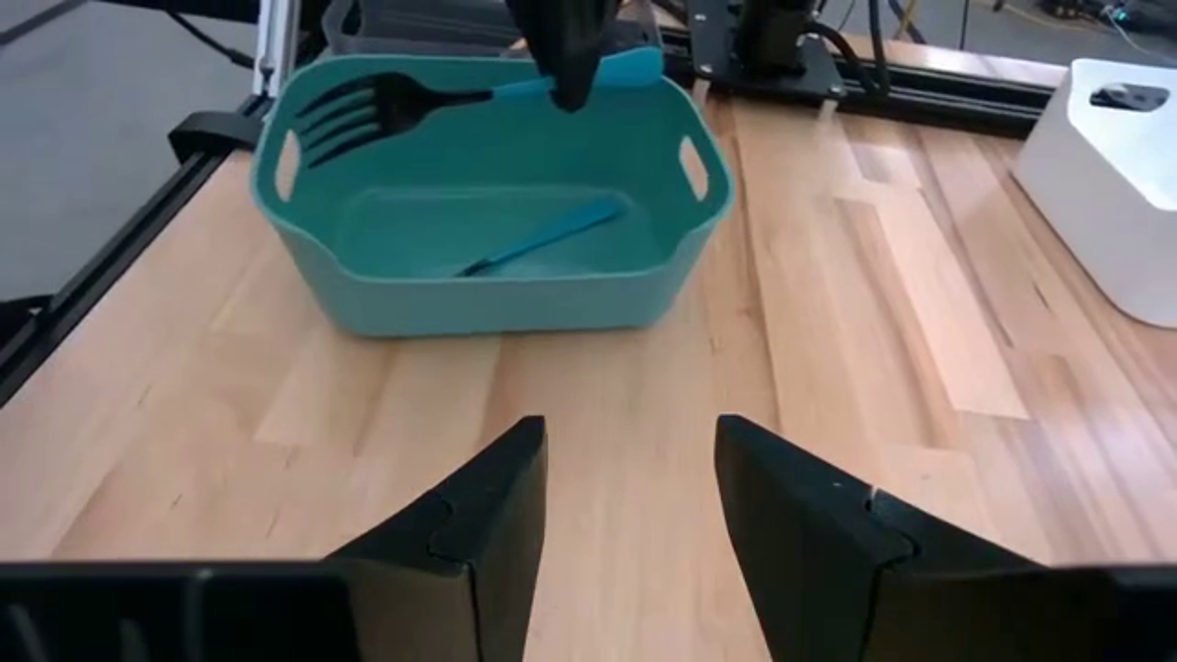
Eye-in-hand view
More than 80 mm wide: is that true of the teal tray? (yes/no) Yes
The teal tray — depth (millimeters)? About 260 mm
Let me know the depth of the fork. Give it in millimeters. About 323 mm
